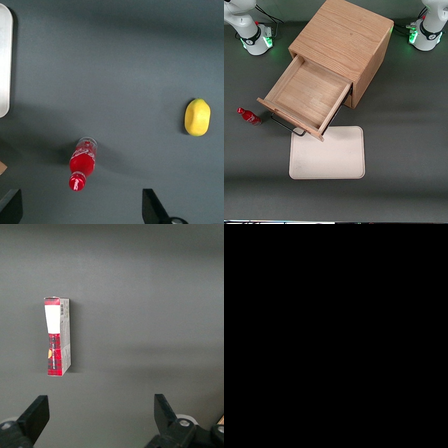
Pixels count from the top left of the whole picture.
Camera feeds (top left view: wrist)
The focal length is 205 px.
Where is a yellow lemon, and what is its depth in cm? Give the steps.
Location: (197, 117)
Edge pixels: (195, 136), (199, 98)
Span in pixels = sqrt((199 - 195)^2 + (136 - 98)^2) = 38 px
True span ≈ 8.7 cm
Distance from the camera = focal length * true span / span in pixels = 205 * 8.7 / 38 = 46.9 cm
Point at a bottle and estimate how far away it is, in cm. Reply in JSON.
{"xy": [81, 170], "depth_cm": 38.0}
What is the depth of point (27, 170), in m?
0.563
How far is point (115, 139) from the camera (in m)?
0.523
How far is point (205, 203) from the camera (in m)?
0.547
